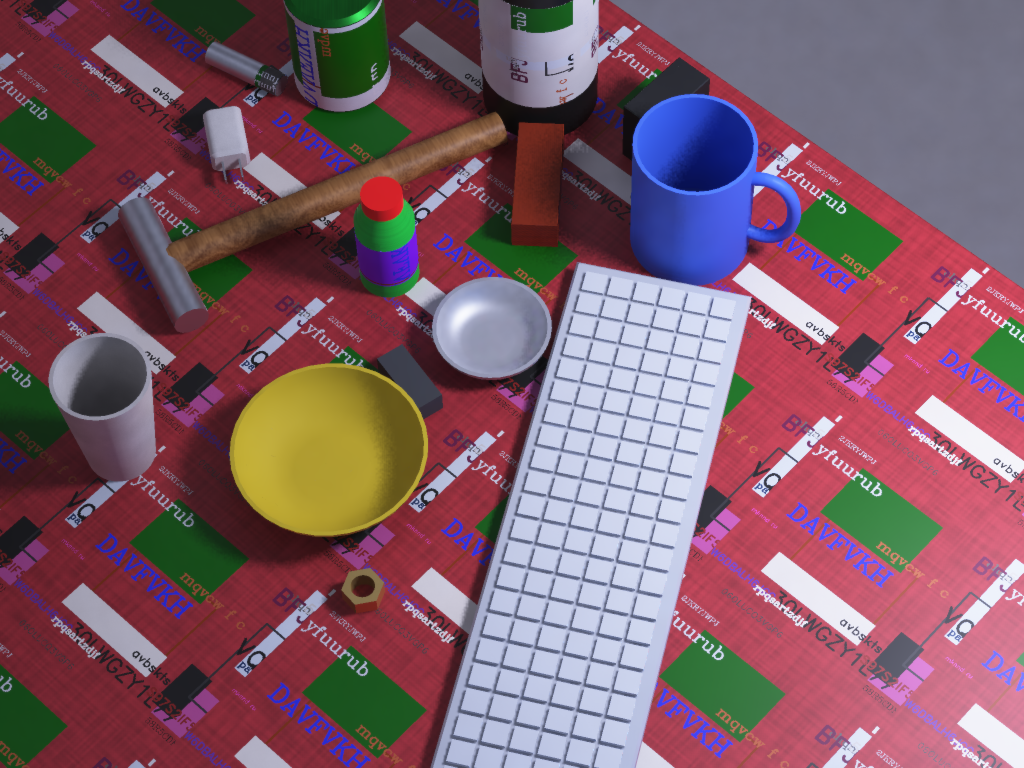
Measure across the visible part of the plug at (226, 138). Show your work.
Physical size: about 4.7 cm
Opposite edges: (221, 108), (232, 168)
Apparent size = sqrt((232 - 221)^2 + (168 - 108)^2) = 61 px
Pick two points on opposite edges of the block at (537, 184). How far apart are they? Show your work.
Physical size: about 3.5 cm
Opposite edges: (514, 183), (561, 186)
Apparent size = sqrt((561 - 514)^2 + (186 - 183)^2) = 47 px
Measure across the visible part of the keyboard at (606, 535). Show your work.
Physical size: about 12.9 cm
Opposite edges: (505, 510), (687, 556)
Apparent size = sqrt((687 - 505)^2 + (556 - 510)^2) = 188 px
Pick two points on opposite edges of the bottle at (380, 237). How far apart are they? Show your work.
Physical size: about 4.2 cm
Opposite edges: (356, 240), (415, 233)
Apparent size = sqrt((415 - 356)^2 + (240 - 233)^2) = 59 px
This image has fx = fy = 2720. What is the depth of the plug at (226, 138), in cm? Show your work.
Distance = focal length * physical size / apparent size = 2720 * 4.7 / 61 = 209.6 cm
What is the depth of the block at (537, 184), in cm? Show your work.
Distance = focal length * physical size / apparent size = 2720 * 3.5 / 47 = 202.6 cm
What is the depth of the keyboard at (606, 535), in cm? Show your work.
Distance = focal length * physical size / apparent size = 2720 * 12.9 / 188 = 186.6 cm
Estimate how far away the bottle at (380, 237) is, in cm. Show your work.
Distance = focal length * physical size / apparent size = 2720 * 4.2 / 59 = 193.6 cm
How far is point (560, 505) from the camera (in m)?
1.876
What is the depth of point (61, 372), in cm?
185.3
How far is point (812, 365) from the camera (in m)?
1.951
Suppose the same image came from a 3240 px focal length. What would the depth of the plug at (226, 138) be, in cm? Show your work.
Distance = focal length * physical size / apparent size = 3240 * 4.7 / 61 = 249.6 cm
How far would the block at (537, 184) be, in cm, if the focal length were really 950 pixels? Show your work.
Distance = focal length * physical size / apparent size = 950 * 3.5 / 47 = 70.7 cm
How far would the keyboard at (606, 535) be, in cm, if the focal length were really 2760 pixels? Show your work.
Distance = focal length * physical size / apparent size = 2760 * 12.9 / 188 = 189.4 cm
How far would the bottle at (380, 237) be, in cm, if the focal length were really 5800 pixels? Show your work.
Distance = focal length * physical size / apparent size = 5800 * 4.2 / 59 = 412.9 cm
